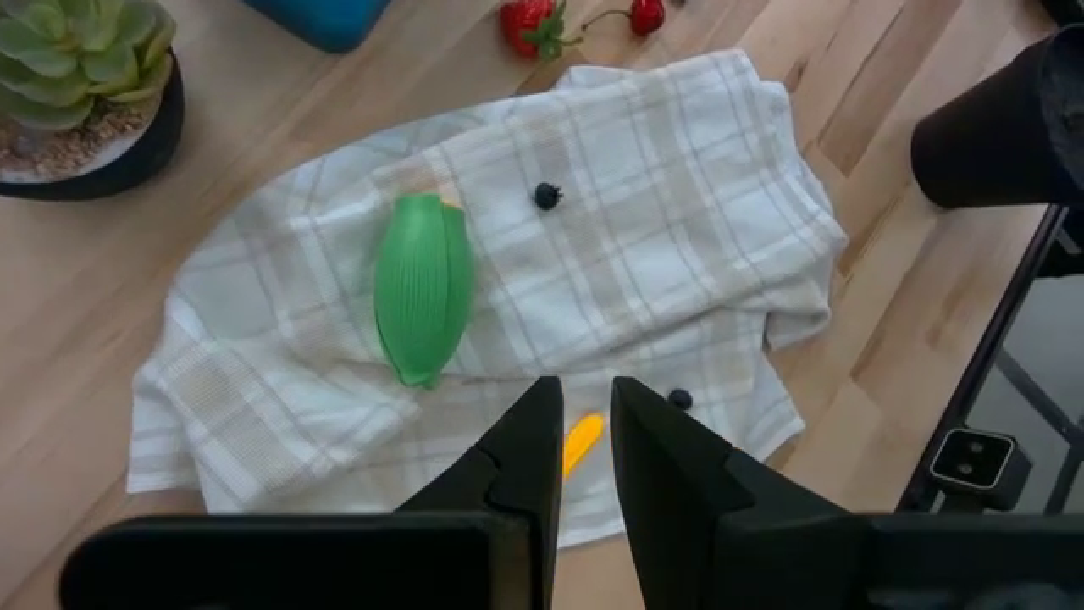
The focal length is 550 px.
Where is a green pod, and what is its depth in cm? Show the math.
Pixel: (424, 290)
Edge pixels: (416, 384), (431, 195)
Span in the image = sqrt((431 - 416)^2 + (384 - 195)^2) = 190 px
Real span: about 8.8 cm
Depth = focal length * real span / span in the image = 550 * 8.8 / 190 = 25.5 cm
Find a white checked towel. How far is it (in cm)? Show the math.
Pixel: (646, 282)
Edge pixels: (162, 332), (844, 239)
Span in the image = sqrt((844 - 162)^2 + (332 - 239)^2) = 688 px
Real span: about 38.4 cm
Depth = focal length * real span / span in the image = 550 * 38.4 / 688 = 30.7 cm
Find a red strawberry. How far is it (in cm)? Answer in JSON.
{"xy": [532, 27], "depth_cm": 31.8}
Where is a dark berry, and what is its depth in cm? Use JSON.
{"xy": [547, 194], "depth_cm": 30.3}
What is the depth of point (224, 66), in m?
0.281
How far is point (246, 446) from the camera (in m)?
0.224
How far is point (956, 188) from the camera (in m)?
0.417
